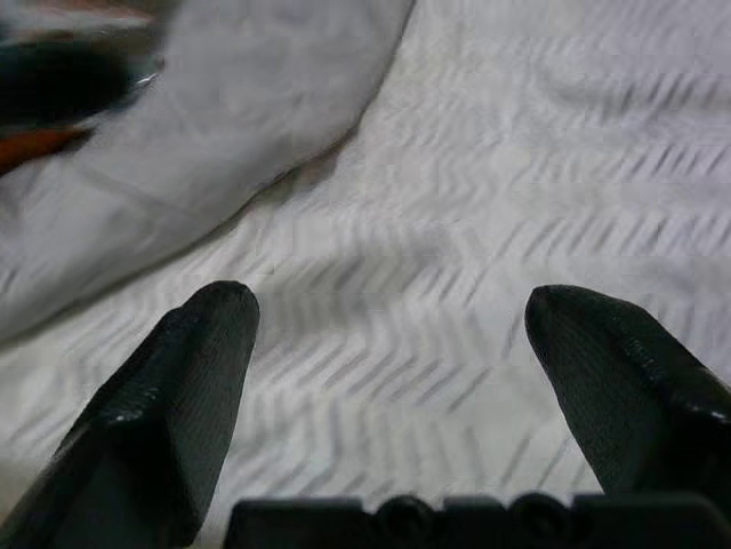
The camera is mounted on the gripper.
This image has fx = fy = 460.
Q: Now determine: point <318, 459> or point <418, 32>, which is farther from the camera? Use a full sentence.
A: Looking at point <318, 459> and point <418, 32>, the one further back is point <418, 32>.
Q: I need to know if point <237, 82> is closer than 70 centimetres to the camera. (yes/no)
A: Yes
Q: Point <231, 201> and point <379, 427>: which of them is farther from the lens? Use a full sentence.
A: Of point <231, 201> and point <379, 427>, the one with the larger depth is point <231, 201>.
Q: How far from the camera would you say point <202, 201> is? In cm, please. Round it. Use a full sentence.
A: Measured from the camera, point <202, 201> is 37 centimetres away.
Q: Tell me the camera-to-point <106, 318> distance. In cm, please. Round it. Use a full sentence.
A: The distance between the lens and point <106, 318> is 37 centimetres.
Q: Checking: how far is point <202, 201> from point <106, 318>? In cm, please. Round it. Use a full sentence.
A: distance from point <202, 201> to point <106, 318> is roughly 12 centimetres
